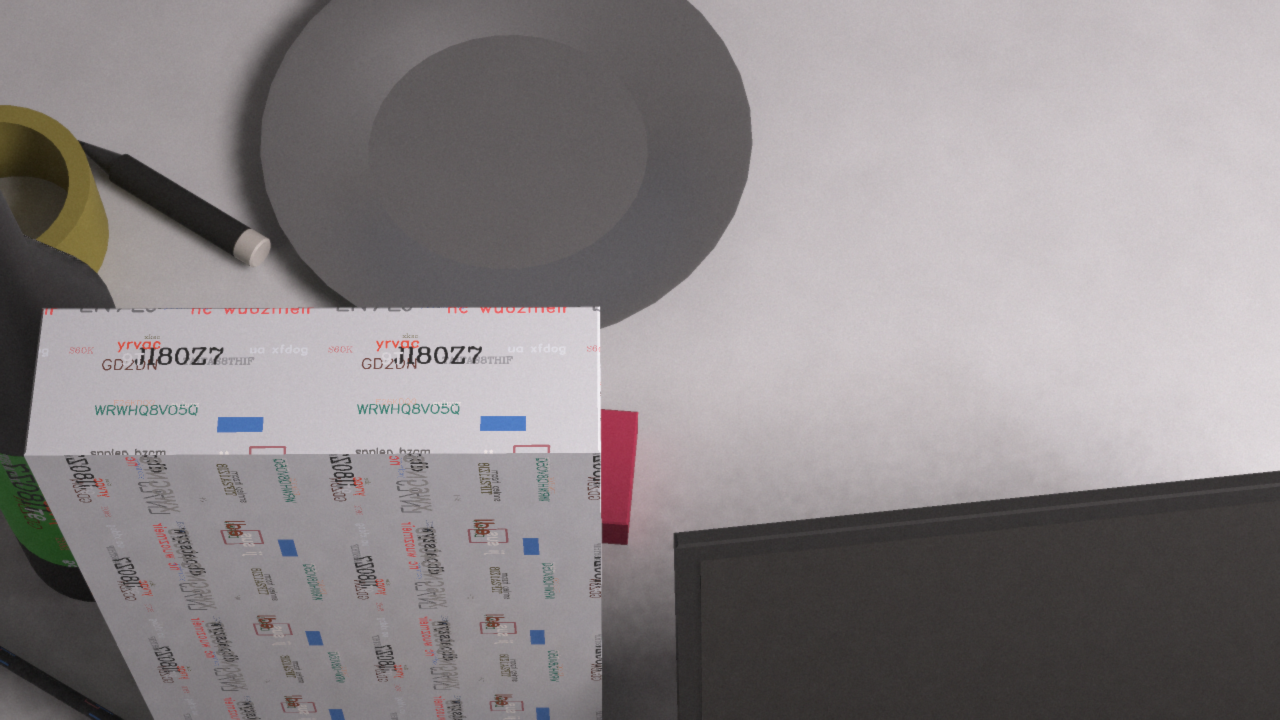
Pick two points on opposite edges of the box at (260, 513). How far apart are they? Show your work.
True span ≈ 18.6 cm
Endpoints: (52, 513), (600, 513)
Span in the image = 600 - 52 = 548 px
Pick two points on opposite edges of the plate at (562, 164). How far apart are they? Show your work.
True span ≈ 23.9 cm
Endpoints: (262, 164), (749, 164)
Span in the image = 749 - 262 = 487 px
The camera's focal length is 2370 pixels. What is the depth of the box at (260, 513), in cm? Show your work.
Distance from the camera = focal length × true span / span in the image = 2370 × 18.6 / 548 = 80.4 cm
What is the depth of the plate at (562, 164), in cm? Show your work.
Distance from the camera = focal length × true span / span in the image = 2370 × 23.9 / 487 = 116.3 cm
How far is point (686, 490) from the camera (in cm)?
110.2
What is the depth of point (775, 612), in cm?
90.5
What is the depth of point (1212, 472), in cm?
111.0
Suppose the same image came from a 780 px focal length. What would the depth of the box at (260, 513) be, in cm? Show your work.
Distance from the camera = focal length × true span / span in the image = 780 × 18.6 / 548 = 26.5 cm
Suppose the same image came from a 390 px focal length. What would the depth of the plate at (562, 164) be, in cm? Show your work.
Distance from the camera = focal length × true span / span in the image = 390 × 23.9 / 487 = 19.1 cm
